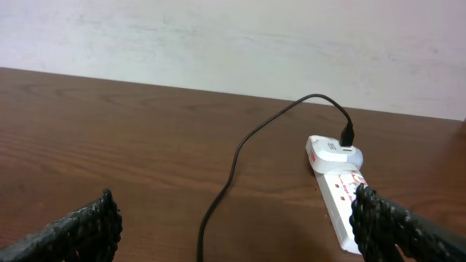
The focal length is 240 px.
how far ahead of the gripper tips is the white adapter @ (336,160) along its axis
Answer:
Approximately 0.209 metres.
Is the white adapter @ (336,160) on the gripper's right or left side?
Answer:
Hmm, right.
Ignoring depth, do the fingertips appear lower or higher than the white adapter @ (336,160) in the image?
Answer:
In the image, the fingertips appear lower than the white adapter @ (336,160).
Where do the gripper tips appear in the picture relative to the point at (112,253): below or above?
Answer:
The gripper tips appear above the point at (112,253) in the picture.
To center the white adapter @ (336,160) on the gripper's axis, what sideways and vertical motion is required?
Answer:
Move the gripper 0.144 metres to the right and 0.103 metres down.
